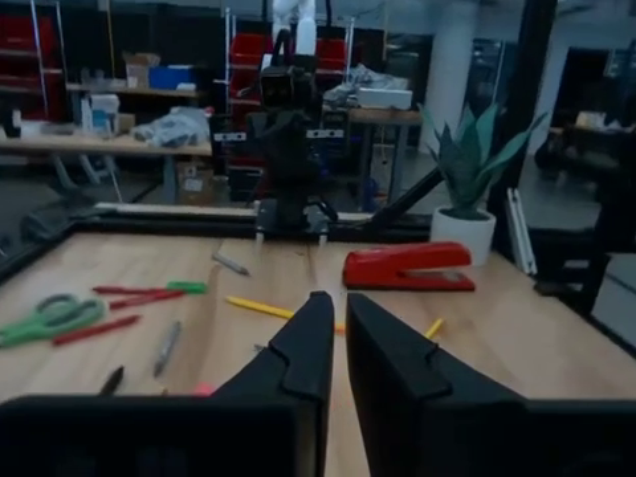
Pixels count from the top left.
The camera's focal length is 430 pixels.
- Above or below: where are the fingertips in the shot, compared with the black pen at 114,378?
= above
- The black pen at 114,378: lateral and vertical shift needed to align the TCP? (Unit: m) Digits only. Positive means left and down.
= 0.178, 0.181
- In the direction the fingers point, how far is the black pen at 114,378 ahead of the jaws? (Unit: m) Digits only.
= 0.210
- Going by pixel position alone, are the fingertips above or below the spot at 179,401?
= above
